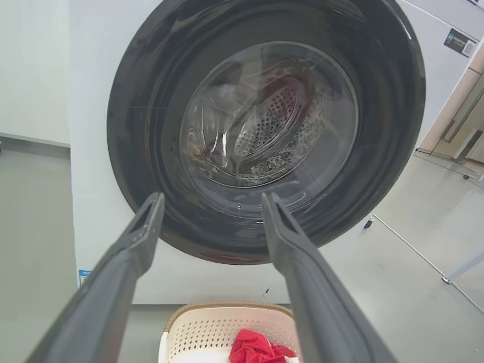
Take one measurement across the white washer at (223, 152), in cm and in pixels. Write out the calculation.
Physical size ≈ 57.0 cm
Edges: (71, 152), (410, 152)
Size in pixels = 410 - 71 = 339 px
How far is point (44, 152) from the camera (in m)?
1.127
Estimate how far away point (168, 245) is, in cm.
50.8
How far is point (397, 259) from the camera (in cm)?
111.7
